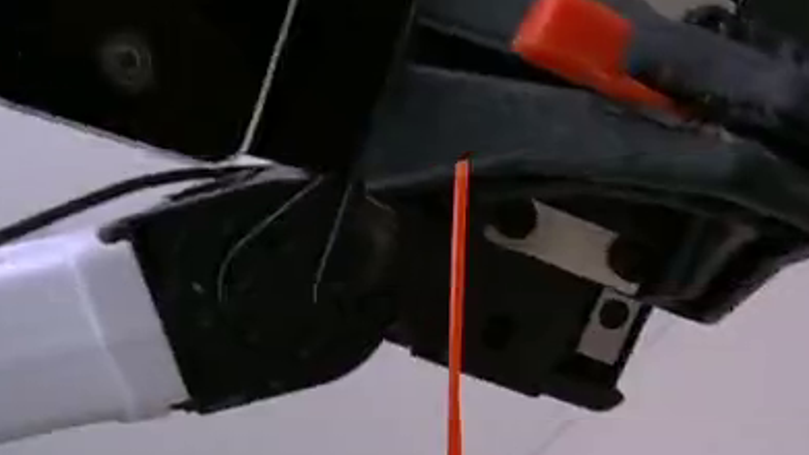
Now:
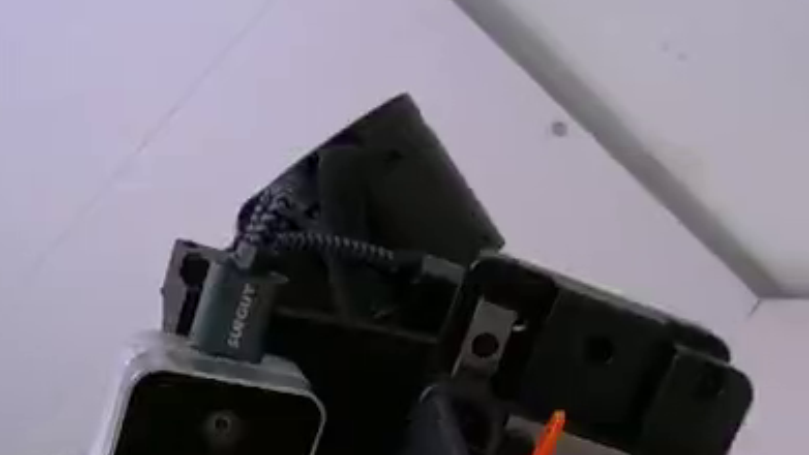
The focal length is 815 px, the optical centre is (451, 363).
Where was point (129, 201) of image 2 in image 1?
hidden
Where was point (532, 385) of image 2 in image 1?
moved
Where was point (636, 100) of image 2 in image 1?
out of view
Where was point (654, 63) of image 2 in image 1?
out of view
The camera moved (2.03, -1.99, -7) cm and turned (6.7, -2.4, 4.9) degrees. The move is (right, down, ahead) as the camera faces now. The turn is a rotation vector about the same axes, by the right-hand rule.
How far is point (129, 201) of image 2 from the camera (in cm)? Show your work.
Match in image 1: hidden, so can't triangulate
Estimated depth ≈ 80.3 cm
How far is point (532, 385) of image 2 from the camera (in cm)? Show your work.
Match in image 1: it moved, so can't triangulate
Estimated depth ≈ 18.2 cm
